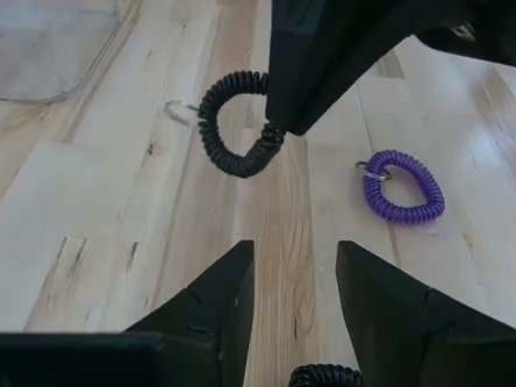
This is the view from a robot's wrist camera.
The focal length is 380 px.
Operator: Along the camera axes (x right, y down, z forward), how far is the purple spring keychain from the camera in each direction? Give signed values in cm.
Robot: (9.2, 1.1, 21.4)
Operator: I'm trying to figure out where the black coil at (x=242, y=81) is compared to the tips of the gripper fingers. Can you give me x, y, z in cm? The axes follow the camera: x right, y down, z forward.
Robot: (-1.9, -6.6, 4.9)
